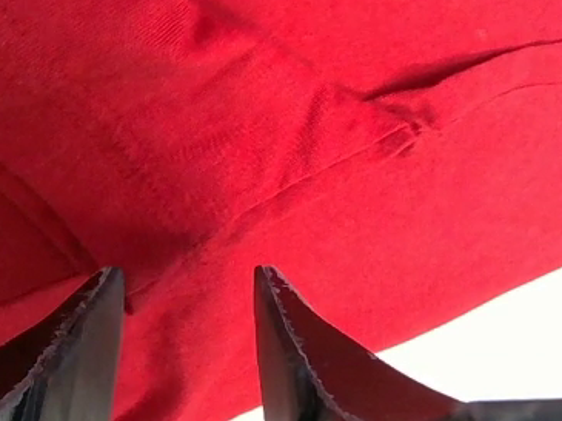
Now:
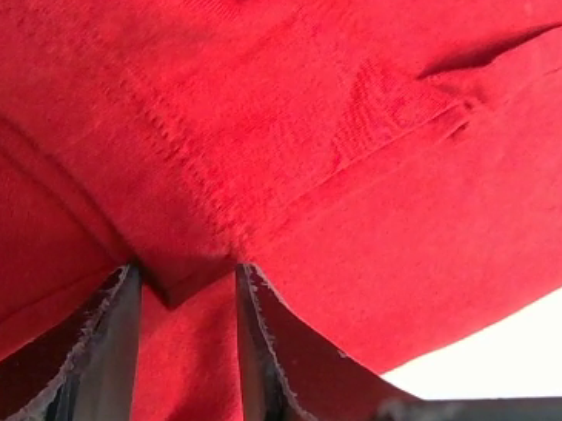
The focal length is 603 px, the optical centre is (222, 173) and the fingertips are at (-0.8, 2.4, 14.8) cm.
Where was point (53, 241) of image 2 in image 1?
[17, 250]
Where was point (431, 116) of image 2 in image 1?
[383, 134]
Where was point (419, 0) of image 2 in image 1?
[375, 27]
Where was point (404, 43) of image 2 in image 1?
[359, 67]
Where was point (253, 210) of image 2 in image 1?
[206, 221]
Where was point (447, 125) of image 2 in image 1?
[398, 143]
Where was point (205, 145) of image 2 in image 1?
[164, 164]
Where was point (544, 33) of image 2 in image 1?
[496, 57]
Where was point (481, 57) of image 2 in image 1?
[433, 79]
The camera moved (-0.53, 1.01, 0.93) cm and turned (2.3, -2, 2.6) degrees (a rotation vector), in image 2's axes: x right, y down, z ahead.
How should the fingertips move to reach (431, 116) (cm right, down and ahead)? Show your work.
Match in image 1: (383, 134)
Lens distortion: small
Corrected for the turn = (383, 134) rotated by (-2.3, 2, -2.6) degrees = (404, 150)
Parallax in y = 150 - 116 = 34 px
Pixels from centre = 150 - 173 = -23 px
Depth = (focal length * move down - pixels from centre * move ahead) / parallax = (603 * 1.01 - (-23) * 0.93) / 34 = (609.03 - (-21.39)) / 34 = 630.42 / 34 = 18.5 cm
Right of the camera = (x - centre x) * depth / focal length = (431 - 222) * 18.5 / 603 = 6.4 cm
Down from the camera = (y - centre y) * depth / focal length = (116 - 173) * 18.5 / 603 = -1.7 cm
From the fingertips = (right, down, depth) - fingertips = (6.4, -1.7, 18.5) - (-0.8, 2.4, 14.8) = (7.2, -4.1, 3.7) cm
Is that point where the fingertips would close? no
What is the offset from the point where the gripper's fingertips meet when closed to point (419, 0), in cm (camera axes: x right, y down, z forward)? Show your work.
Match in image 1: (375, 27)
Lens distortion: small
Corrected for the turn = (375, 27) rotated by (-2.3, 2, -2.6) degrees = (390, 44)
Parallax in y = 44 - 0 = 44 px
Pixels from centre = 44 - 173 = -129 px
Depth = (focal length * move down - pixels from centre * move ahead) / parallax = (603 * 1.01 - (-129) * 0.93) / 44 = (609.03 - (-119.97)) / 44 = 729 / 44 = 16.6 cm
Right of the camera = (x - centre x) * depth / focal length = (419 - 222) * 16.6 / 603 = 5.4 cm
Down from the camera = (y - centre y) * depth / focal length = (0 - 173) * 16.6 / 603 = -4.8 cm
From the fingertips = (right, down, depth) - fingertips = (5.4, -4.8, 16.6) - (-0.8, 2.4, 14.8) = (6.2, -7.2, 1.8) cm
Is that point where the fingertips would close? no
